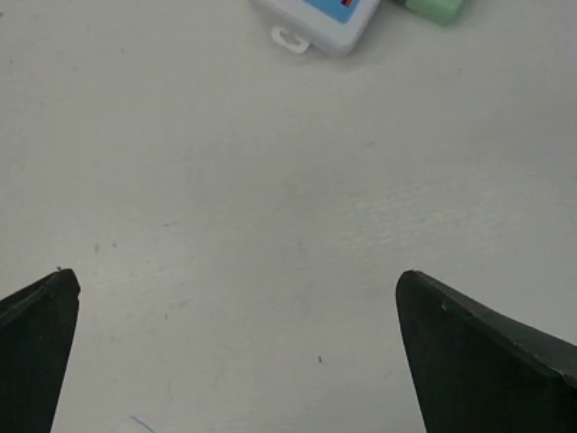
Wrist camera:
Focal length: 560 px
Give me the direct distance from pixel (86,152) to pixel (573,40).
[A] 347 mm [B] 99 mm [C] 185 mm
A
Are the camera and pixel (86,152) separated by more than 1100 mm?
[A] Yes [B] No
B
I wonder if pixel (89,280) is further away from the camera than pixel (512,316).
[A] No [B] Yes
B
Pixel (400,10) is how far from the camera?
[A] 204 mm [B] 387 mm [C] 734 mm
B
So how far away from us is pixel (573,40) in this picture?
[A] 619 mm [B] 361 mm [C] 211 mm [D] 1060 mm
B
